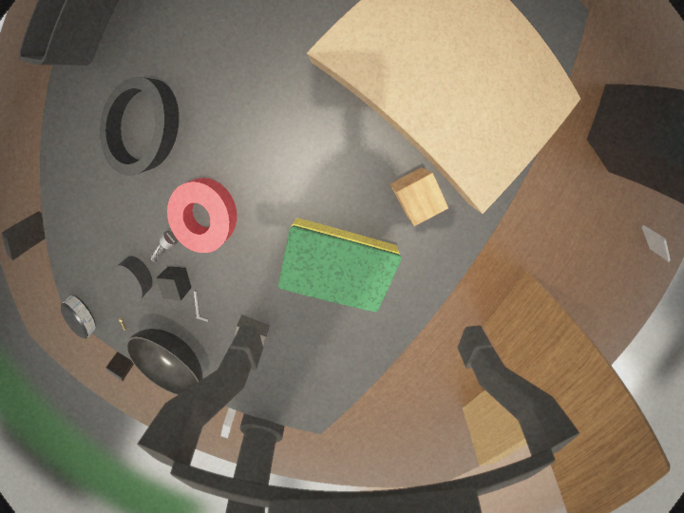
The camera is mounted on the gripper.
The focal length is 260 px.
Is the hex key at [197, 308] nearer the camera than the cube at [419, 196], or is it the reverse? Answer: I'd say the cube.
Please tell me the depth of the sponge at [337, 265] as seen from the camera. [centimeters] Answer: 23cm, roughly.
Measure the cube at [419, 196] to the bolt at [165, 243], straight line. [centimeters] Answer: I get 25cm.
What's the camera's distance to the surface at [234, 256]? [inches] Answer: Estimated at 10in.
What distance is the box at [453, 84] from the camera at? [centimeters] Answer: That's 15cm.
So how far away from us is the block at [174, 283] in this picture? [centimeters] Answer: 24cm from the camera.
